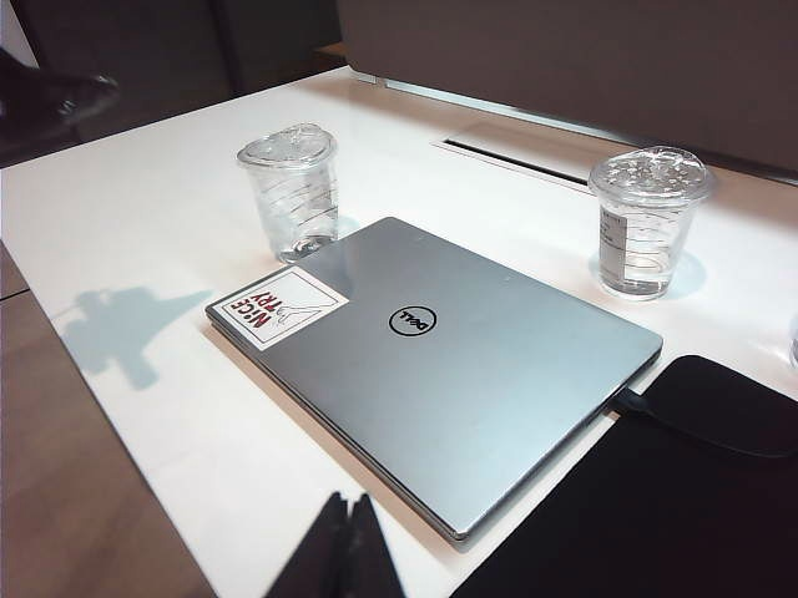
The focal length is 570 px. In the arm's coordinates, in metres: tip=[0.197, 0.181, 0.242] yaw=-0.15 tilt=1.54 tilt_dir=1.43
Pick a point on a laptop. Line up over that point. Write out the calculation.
Laptop: at (438, 361)
Going straight down, the gripper lands: below the picture
Offset right in the picture ~ 0.015 m
Offset up in the picture ~ 0.275 m
Picture right, in the arm's axes = (cos(yaw), sin(yaw)) = (cos(-0.15), sin(-0.15)) = (0.989, -0.149)
Picture up, in the arm's axes = (-sin(yaw), cos(yaw)) = (0.149, 0.989)
Move = offset right * picture right + offset up * picture up = 0.015 * (0.989, -0.149) + 0.275 * (0.149, 0.989) = (0.056, 0.270) m
Target = tip + move = (0.197, 0.181) + (0.056, 0.270) = (0.253, 0.451) m
Length of the move = sqrt(0.056**2 + 0.270**2) = 0.276 m
Already lined up (within 0.02 m)? 0.276 >= 0.02, so no
